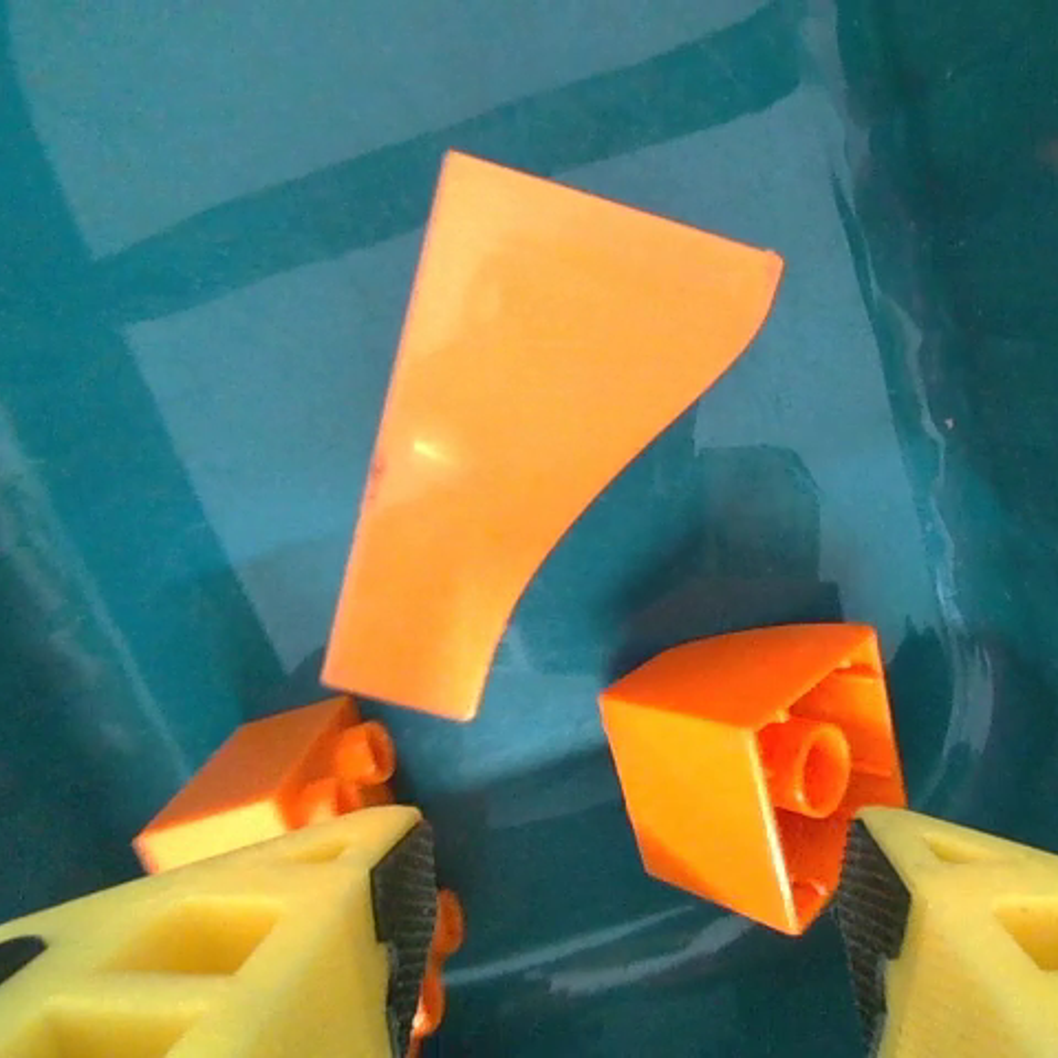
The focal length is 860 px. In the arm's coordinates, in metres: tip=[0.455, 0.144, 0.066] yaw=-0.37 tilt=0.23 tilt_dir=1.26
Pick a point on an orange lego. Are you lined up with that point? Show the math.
Orange lego: pixel (750, 739)
Spot straight below the gripper: (640, 730)
Error right in the image ≈ 0.013 m
Error up in the image ≈ 0.004 m
Image right, in the arm's axes = (cos(yaw), sin(yaw)) = (cos(-0.37), sin(-0.37)) = (0.932, -0.362)
Image up, in the arm's axes = (-sin(yaw), cos(yaw)) = (0.362, 0.932)
Move = error right × image right + error up × image up = 0.013 × (0.932, -0.362) + 0.004 × (0.362, 0.932) = (0.014, -0.001) m
Target = tip + move = (0.455, 0.144) + (0.014, -0.001) = (0.469, 0.143) m
Distance to move = √(0.014² + (-0.001)²) = 0.014 m
Lined up (within 0.02 m)? 0.014 < 0.02, so yes
